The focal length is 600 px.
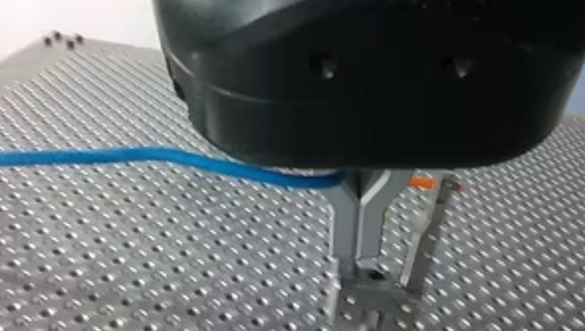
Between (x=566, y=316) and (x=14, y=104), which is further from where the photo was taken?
(x=14, y=104)

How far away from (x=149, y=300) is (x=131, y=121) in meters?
0.289

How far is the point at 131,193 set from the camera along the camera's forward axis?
0.489m

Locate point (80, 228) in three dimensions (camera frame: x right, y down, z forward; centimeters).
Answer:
(-15.2, 4.6, 43.5)

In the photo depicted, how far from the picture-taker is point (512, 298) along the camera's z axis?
1.382 ft

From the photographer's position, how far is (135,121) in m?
0.623

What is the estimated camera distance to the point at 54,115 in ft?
2.001

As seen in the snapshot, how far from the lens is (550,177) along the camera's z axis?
2.042 feet

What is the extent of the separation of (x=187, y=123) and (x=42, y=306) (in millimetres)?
305

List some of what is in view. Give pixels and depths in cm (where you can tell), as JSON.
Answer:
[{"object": "blue cable", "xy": [82, 157]}, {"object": "clip", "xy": [375, 296], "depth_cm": 20.1}]

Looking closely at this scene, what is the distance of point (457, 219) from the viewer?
20.31 inches

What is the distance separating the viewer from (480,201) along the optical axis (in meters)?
0.552

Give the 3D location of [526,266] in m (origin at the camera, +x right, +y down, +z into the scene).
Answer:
(0.181, 0.078, 0.460)

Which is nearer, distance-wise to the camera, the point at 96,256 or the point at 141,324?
the point at 141,324

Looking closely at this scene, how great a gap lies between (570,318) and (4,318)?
0.359 metres

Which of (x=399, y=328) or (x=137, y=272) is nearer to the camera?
(x=399, y=328)

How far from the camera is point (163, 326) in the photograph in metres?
0.353

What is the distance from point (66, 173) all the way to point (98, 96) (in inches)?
7.23
